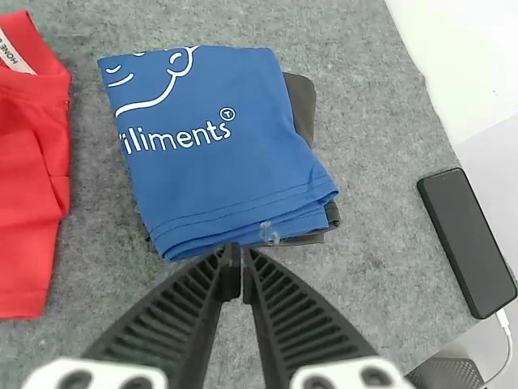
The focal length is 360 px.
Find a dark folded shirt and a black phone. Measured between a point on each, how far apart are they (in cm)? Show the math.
Dark folded shirt: at (305, 101), depth ≈ 33.9 cm
Black phone: at (464, 244), depth ≈ 41.4 cm
Difference across the image ≈ 23.6 cm
Depth difference = 41.4 - 33.9 = 7.5 cm
Distance = √(difference across the image² + depth difference²) = √(23.6² + 7.5²) = 24.8 cm
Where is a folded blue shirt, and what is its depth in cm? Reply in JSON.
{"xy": [206, 138], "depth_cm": 28.6}
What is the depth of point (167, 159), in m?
0.263
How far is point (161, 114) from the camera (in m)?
0.277
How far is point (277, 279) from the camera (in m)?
0.116
